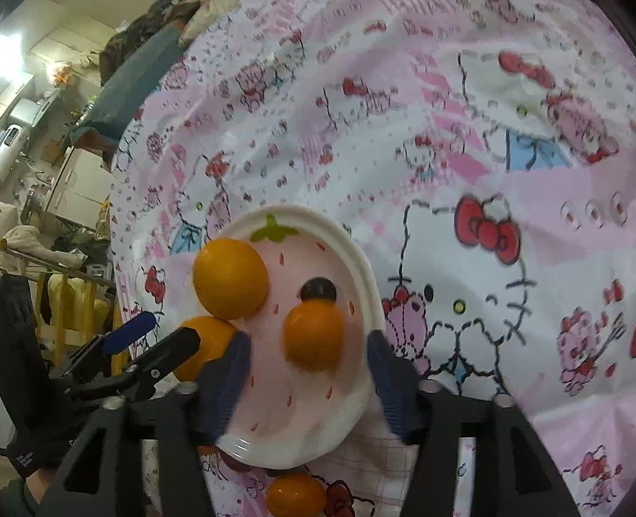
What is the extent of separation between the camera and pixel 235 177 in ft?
0.781

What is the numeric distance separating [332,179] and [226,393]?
169 millimetres

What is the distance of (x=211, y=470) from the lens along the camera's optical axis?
181 millimetres

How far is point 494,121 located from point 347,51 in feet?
0.527

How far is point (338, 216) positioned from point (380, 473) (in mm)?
178

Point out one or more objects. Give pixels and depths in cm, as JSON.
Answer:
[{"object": "small tangerine", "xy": [314, 338], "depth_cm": 14.2}]

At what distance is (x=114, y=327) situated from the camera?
115.8 cm

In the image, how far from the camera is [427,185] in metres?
0.155

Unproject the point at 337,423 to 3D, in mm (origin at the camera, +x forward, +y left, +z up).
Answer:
(129, -12, -93)

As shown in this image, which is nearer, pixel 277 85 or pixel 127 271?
pixel 277 85

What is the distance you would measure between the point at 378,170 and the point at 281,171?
90 millimetres

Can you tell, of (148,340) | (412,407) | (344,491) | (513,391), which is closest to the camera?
(412,407)

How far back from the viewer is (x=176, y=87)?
1.129ft

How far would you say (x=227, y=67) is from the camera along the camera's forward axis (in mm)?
347

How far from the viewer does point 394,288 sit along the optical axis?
15.1 cm

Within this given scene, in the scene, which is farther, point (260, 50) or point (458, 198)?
point (260, 50)

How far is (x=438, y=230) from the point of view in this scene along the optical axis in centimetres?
14.4

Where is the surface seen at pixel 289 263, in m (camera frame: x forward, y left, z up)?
(0.201, 0.022, -0.004)
